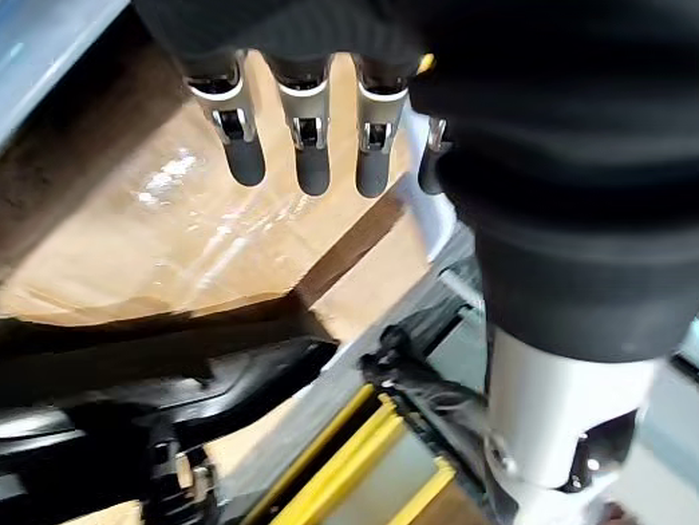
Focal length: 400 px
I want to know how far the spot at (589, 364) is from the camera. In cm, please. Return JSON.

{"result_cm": 6.9}

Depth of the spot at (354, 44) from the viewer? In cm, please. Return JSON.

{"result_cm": 7.6}

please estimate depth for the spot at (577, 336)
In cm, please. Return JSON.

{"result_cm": 6.7}

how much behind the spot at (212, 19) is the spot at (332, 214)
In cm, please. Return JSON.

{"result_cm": 24.8}

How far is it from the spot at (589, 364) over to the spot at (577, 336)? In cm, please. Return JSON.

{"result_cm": 0.7}

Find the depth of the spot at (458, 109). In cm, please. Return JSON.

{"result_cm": 6.2}

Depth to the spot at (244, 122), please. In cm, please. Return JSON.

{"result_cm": 13.8}

